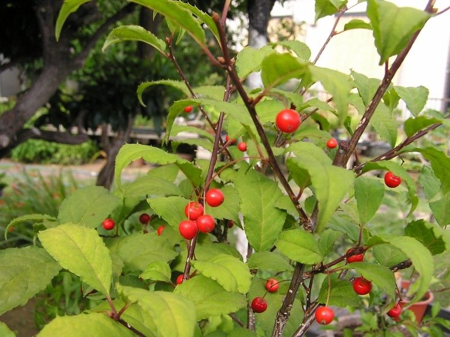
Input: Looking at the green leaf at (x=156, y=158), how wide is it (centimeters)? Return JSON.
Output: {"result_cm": 3.1}
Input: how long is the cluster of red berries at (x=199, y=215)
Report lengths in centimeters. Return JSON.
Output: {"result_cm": 3.5}
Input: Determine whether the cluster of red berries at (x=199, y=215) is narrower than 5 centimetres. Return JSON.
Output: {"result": true}
